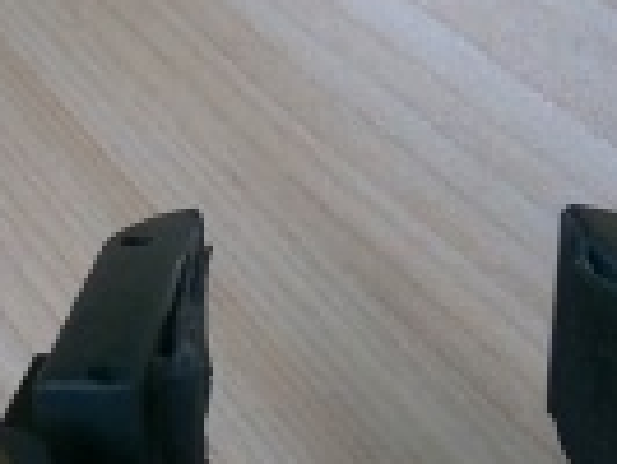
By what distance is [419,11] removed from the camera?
0.171m

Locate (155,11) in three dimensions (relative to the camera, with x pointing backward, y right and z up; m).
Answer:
(-0.178, -0.027, 0.039)

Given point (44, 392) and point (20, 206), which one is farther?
point (20, 206)

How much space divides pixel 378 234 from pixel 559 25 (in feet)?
0.153

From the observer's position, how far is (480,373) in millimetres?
151

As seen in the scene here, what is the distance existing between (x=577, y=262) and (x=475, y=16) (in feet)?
0.270

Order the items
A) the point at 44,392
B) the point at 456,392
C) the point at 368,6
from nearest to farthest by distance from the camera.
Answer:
the point at 44,392 < the point at 456,392 < the point at 368,6

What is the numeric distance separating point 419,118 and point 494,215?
20 millimetres

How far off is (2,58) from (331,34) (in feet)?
0.194

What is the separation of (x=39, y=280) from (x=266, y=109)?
4.7cm

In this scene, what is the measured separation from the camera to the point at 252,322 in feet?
0.520

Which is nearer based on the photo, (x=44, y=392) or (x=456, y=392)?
(x=44, y=392)

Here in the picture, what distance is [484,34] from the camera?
0.168m

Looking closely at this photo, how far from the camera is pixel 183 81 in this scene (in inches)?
6.80

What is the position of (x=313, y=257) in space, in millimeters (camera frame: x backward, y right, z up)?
(-160, 1, -4)

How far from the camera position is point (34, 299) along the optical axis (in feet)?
0.539

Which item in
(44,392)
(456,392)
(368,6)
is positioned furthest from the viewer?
(368,6)

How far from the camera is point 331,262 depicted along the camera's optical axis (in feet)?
0.524

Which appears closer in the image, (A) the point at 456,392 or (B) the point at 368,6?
(A) the point at 456,392

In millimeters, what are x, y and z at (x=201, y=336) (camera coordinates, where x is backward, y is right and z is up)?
(-93, -10, -10)

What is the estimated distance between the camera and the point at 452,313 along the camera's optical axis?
0.155m

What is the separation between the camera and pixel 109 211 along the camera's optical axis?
0.549 feet

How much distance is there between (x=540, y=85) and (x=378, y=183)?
0.031 meters
